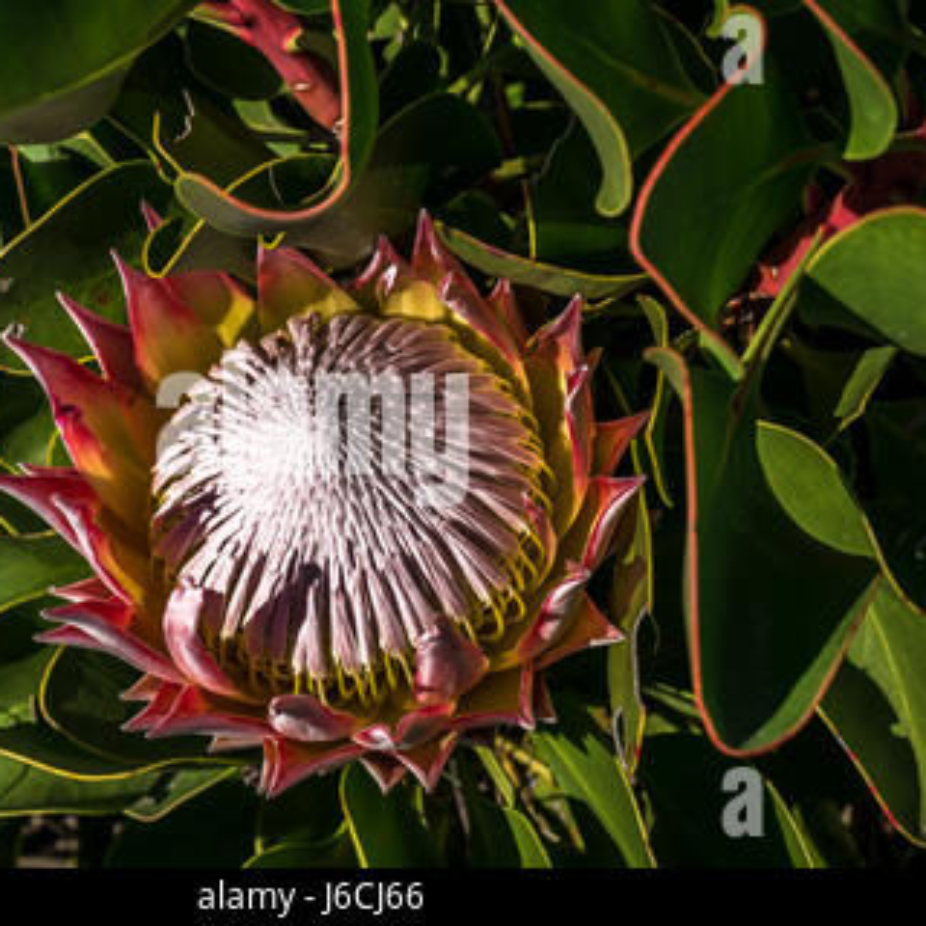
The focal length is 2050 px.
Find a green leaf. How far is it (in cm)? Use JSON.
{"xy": [753, 577], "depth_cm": 55.5}
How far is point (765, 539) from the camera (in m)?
0.568
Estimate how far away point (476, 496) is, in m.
0.624
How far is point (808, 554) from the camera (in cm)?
57.4
